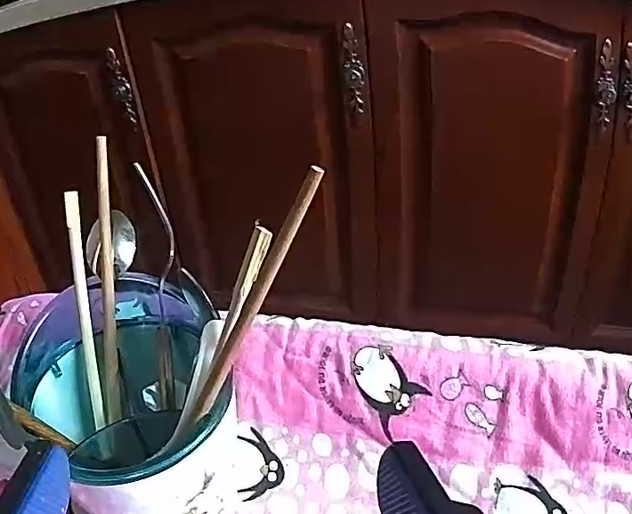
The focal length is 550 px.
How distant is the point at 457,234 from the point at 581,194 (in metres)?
0.236

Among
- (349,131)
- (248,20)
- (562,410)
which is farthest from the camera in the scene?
(349,131)

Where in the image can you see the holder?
[163,504]

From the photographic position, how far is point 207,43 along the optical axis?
838 mm

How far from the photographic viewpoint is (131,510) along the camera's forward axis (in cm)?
24.1

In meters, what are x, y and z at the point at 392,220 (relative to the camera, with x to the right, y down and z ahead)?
(0.136, -0.065, 0.969)

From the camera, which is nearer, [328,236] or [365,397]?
[365,397]

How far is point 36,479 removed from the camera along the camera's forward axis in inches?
3.64

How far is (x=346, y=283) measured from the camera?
106.9 centimetres

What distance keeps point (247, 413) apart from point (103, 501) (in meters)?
0.148

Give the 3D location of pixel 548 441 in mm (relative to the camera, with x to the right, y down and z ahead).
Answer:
(157, 114, 323)

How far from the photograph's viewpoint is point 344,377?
0.363m

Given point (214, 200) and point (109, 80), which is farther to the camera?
point (214, 200)

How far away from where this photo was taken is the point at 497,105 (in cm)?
80.9

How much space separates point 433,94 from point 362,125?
0.129m

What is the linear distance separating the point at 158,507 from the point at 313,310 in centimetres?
88.5

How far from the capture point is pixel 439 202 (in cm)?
93.0

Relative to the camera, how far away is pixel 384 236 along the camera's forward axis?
0.990 m
